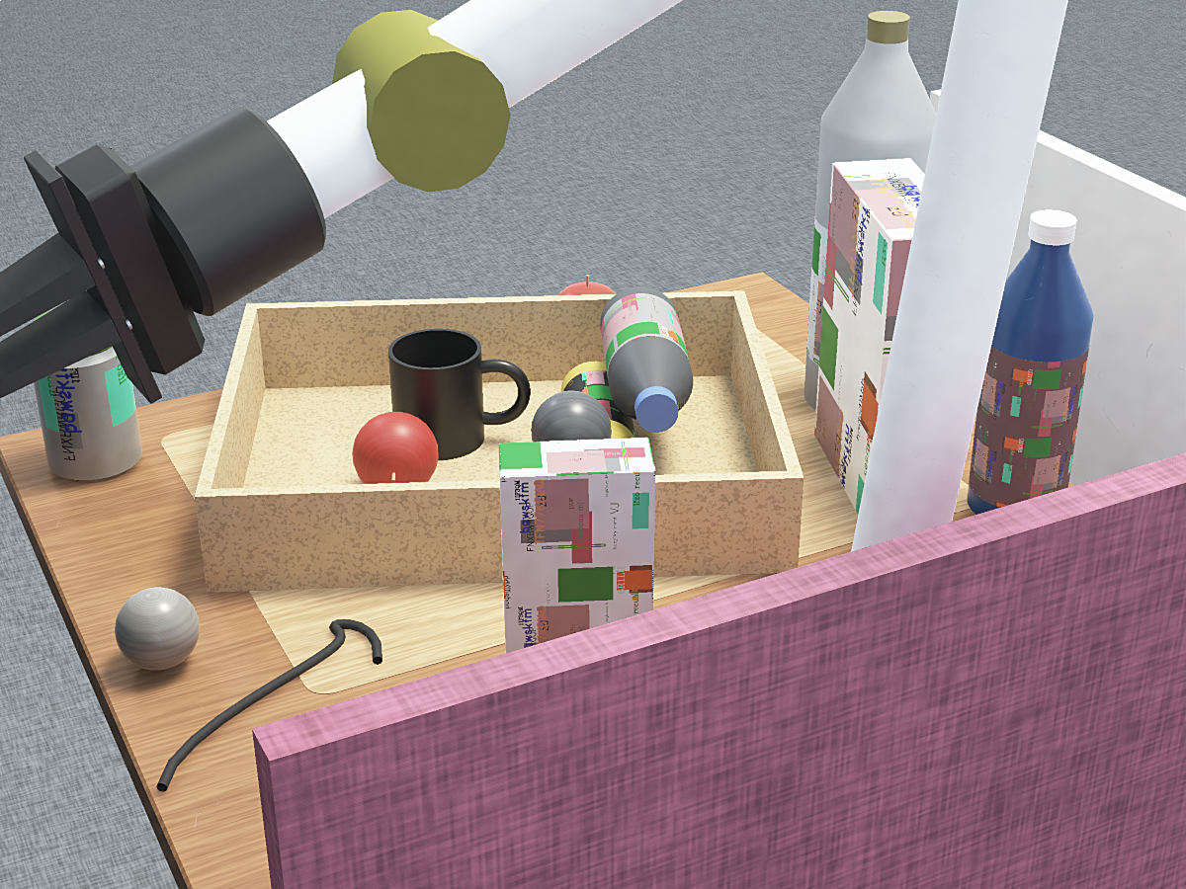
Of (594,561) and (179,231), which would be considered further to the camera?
(594,561)

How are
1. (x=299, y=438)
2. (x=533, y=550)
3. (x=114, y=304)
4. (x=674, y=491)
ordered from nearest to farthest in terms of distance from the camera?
(x=114, y=304), (x=533, y=550), (x=674, y=491), (x=299, y=438)

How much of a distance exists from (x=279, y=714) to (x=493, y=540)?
0.192m

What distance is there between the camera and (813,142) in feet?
13.957

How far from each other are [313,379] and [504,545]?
50.6 centimetres

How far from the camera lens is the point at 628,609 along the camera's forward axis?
1009mm

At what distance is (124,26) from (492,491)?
171.23 inches

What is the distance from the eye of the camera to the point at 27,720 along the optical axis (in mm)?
2325

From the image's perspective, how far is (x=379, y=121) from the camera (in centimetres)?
73.0

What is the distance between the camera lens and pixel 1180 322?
56.67 inches

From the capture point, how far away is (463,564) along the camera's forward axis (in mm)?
1194

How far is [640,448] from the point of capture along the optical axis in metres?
0.986

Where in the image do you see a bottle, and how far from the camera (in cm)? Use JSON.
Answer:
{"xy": [645, 357], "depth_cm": 127.3}

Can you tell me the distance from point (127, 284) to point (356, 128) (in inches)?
4.45

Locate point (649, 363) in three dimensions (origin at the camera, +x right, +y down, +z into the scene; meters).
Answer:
(0.041, -0.058, 1.269)

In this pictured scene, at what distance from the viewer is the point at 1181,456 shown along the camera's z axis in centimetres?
79.8

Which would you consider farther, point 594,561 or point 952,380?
point 594,561

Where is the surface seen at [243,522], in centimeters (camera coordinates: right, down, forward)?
(-23.0, 5.1, 116.8)
